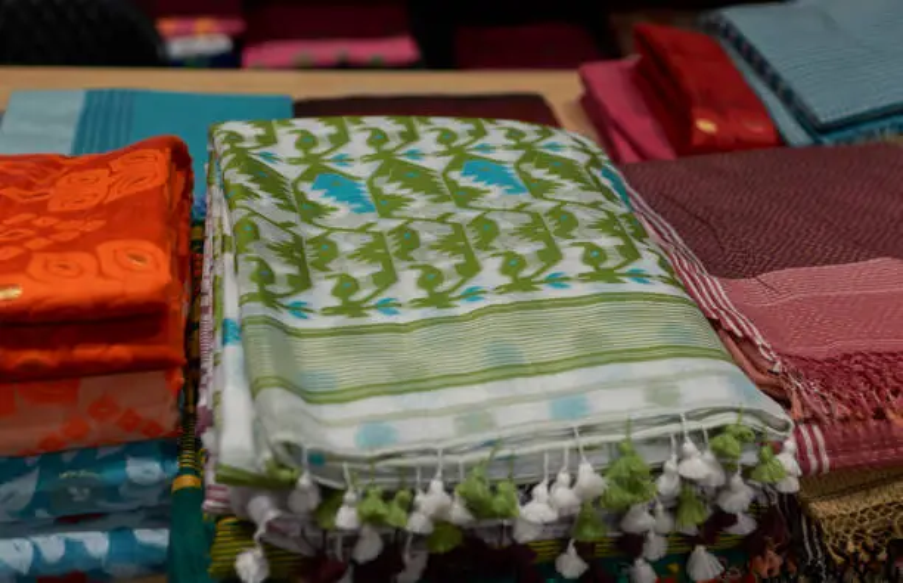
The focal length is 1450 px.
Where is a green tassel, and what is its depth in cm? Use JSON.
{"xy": [627, 480], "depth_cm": 82.3}
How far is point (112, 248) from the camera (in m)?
0.86
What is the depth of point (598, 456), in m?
0.83
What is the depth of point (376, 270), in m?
0.90
